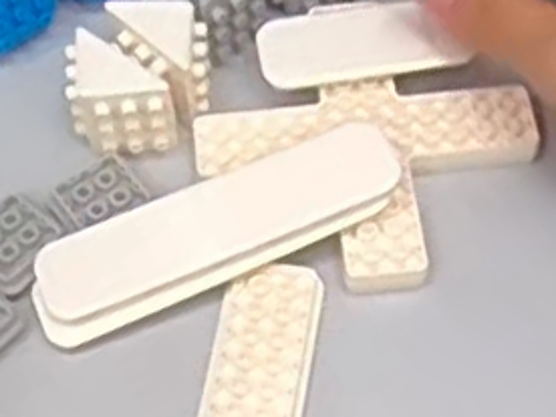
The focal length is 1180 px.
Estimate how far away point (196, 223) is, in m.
0.339
